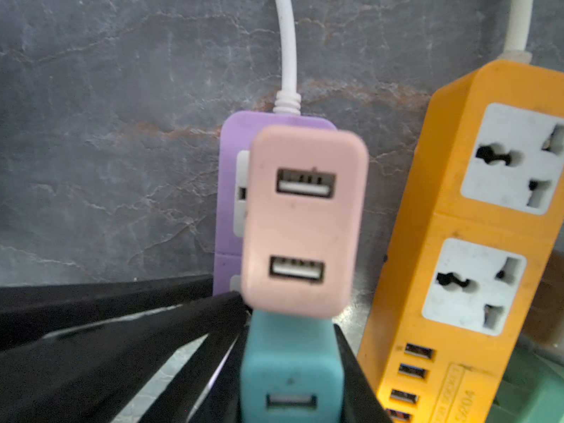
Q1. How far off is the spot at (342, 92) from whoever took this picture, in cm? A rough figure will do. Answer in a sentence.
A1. The spot at (342, 92) has a depth from the camera of 12 centimeters.

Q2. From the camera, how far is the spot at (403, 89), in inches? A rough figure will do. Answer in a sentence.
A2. From the lens, the spot at (403, 89) is about 4 inches away.

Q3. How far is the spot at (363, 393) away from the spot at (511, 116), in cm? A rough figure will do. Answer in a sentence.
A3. Taking depth into account, the spot at (363, 393) and the spot at (511, 116) are 10 centimeters apart.

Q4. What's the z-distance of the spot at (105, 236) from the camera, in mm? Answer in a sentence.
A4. The estimated depth of the spot at (105, 236) from the camera is 141 millimeters.

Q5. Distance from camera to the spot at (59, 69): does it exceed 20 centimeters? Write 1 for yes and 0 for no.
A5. 0

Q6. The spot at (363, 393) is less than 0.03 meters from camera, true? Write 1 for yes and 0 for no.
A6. 0

